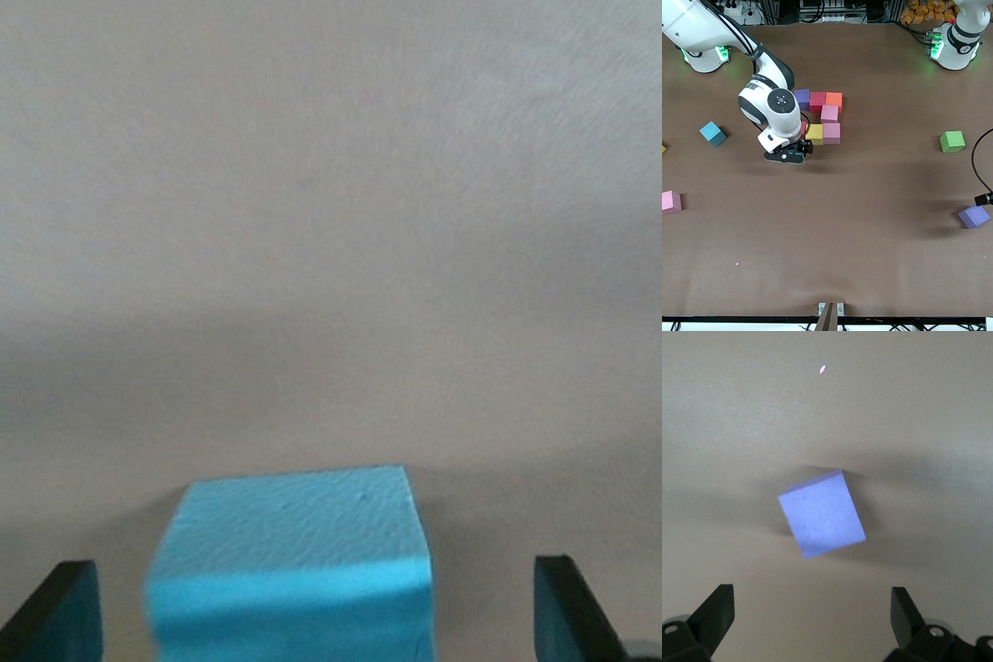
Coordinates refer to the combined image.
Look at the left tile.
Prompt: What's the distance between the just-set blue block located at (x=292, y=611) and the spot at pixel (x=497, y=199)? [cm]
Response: 11.7 cm.

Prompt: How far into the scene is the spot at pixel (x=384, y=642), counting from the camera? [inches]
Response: 6.1 in.

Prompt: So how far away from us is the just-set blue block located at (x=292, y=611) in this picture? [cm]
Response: 15.5 cm.

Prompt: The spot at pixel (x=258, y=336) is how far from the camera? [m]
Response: 0.206 m.

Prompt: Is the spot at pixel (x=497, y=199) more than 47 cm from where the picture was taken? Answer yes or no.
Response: No.

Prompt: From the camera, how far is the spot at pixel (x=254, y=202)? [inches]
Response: 7.9 in.

